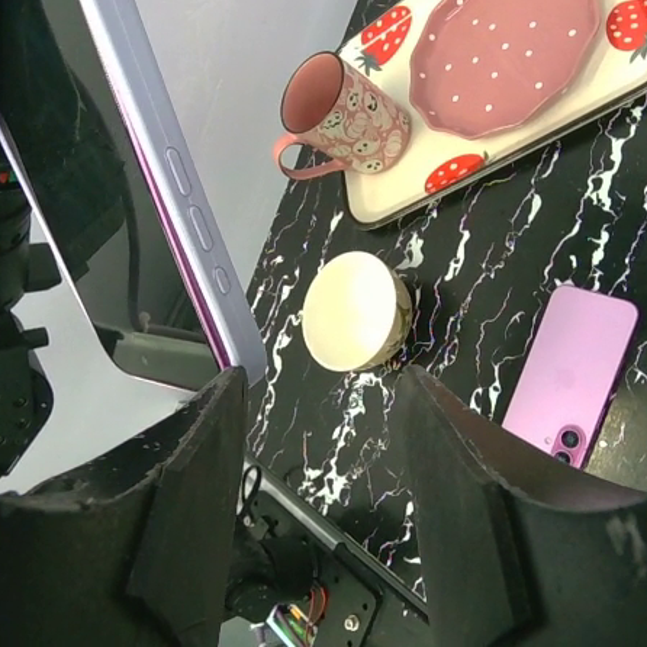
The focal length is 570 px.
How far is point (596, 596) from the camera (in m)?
0.048
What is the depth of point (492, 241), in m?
0.531
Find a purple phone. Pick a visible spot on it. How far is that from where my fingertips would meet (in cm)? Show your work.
Where the fingertips would meet: at (322, 379), depth ≈ 14.9 cm
Purple phone: at (560, 399), depth ≈ 45.4 cm
Forward = object depth − fingertip depth = 45.4 − 14.9 = 30.5 cm
Right of the fingertips ≈ 18.7 cm
Down from the fingertips ≈ 5.7 cm
Straight-line distance = √(forward² + right² + down²) = √(30.5² + 18.7² + 5.7²) = 36.2 cm
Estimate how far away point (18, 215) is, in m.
0.230
